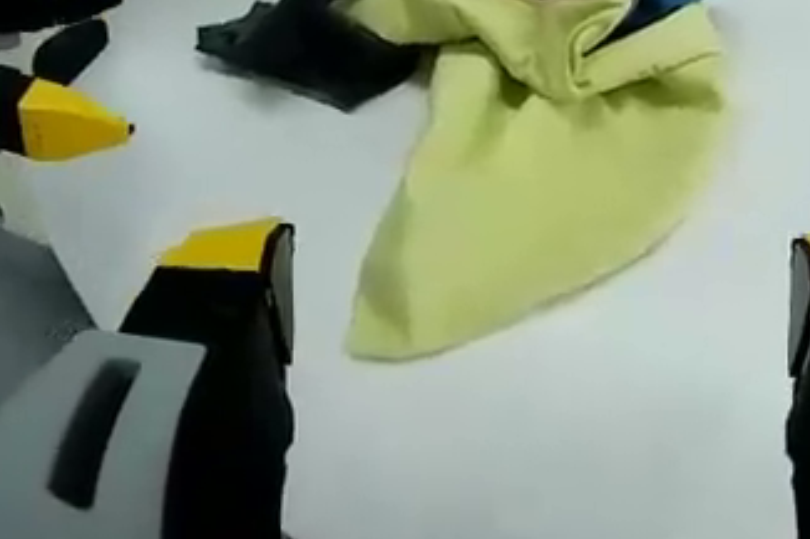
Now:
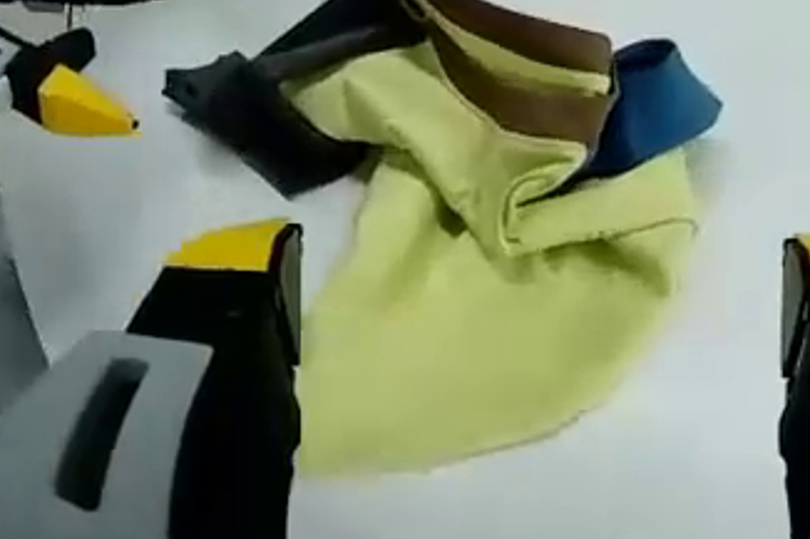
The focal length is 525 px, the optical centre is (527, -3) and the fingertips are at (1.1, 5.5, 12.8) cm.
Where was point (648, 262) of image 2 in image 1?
[696, 90]
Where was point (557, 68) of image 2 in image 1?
out of view
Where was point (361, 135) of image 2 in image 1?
[420, 34]
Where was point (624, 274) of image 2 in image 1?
[675, 108]
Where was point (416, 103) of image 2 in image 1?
out of view
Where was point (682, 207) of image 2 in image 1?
[715, 44]
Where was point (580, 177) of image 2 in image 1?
[626, 28]
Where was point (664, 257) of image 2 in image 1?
[710, 82]
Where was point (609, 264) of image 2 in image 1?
[660, 103]
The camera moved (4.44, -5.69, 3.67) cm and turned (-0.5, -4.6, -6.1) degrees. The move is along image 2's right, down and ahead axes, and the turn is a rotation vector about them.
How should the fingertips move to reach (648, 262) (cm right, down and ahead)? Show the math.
Same point in image 1: (696, 90)
Lens distortion: too large to triangulate
Estimated depth: about 18.9 cm
Right of the camera: about 4.9 cm
Down from the camera: about 10.7 cm
Offset = (right, down, depth) - fingertips = (4.9, 10.7, 18.9) - (1.1, 5.5, 12.8) = (3.8, 5.2, 6.1) cm
Between the fingers? no
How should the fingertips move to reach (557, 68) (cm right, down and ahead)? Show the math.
Same point in image 1: out of view, so can't triangulate
Estimated depth: about 22.6 cm
Right of the camera = (x - centre x) * depth / focal length = (557 - 527) * 22.6 / 525 = 1.3 cm
Down from the camera = (y - centre y) * depth / focal length = (68 - (-3)) * 22.6 / 525 = 3.1 cm
Offset = (right, down, depth) - fingertips = (1.3, 3.1, 22.6) - (1.1, 5.5, 12.8) = (0.2, -2.4, 9.8) cm
Between the fingers? no
